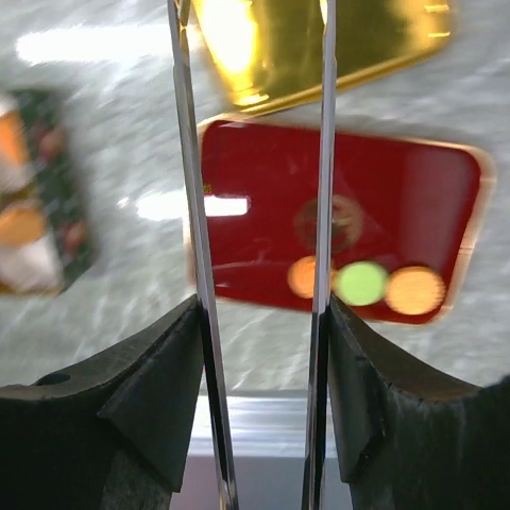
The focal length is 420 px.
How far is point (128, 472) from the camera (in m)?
0.075
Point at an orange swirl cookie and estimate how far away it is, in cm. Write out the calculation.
Position in the image: (415, 291)
Edge pixels: (387, 291), (444, 291)
Apparent span = 444 - 387 = 57 px
Physical span: about 5.2 cm
Distance from the camera = focal length * physical span / apparent span = 420 * 5.2 / 57 = 38.3 cm
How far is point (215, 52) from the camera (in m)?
0.321
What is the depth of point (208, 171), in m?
0.356
